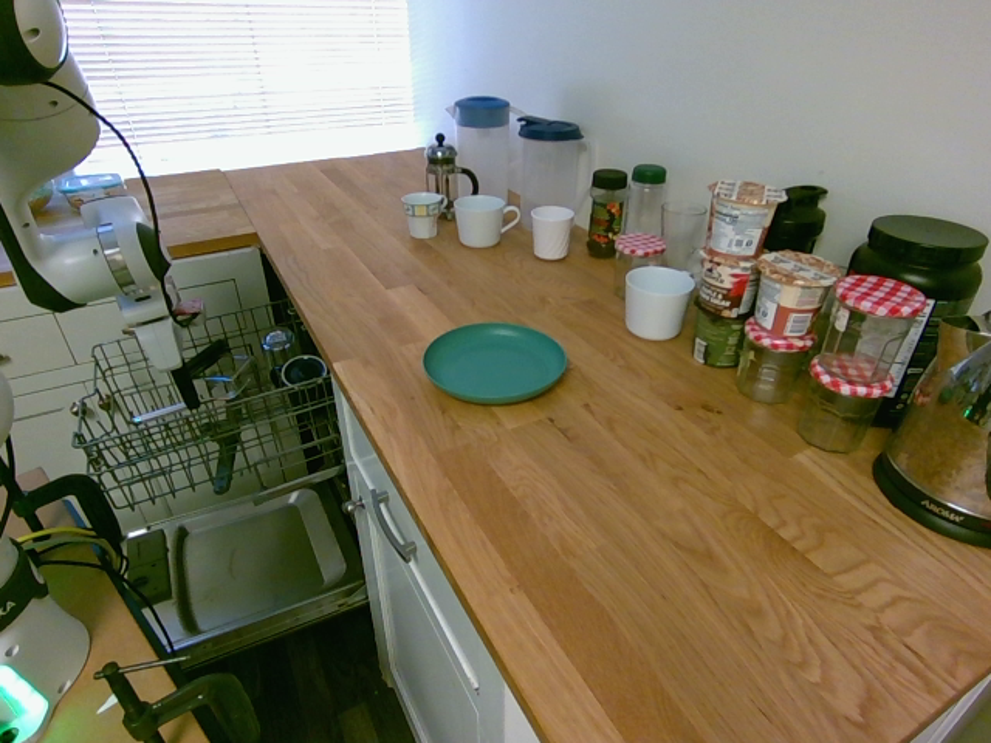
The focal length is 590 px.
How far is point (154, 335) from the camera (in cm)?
89.1
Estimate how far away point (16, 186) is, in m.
0.668
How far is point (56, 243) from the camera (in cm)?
78.6
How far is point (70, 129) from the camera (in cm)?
63.6
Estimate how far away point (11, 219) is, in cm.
70.1
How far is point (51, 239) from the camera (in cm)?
79.0
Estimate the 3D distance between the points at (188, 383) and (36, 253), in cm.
31.3
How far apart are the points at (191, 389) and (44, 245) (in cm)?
32.0
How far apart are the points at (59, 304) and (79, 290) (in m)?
0.034
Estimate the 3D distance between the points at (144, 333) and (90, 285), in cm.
10.4
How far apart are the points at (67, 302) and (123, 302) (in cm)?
9.2
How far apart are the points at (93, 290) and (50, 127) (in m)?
0.254
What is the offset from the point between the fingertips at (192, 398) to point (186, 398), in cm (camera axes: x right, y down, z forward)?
-0.4, -0.1, -1.4
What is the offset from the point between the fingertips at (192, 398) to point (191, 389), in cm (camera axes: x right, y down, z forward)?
0.7, -1.7, -1.8
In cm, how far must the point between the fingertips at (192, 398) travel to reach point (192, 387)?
2.8
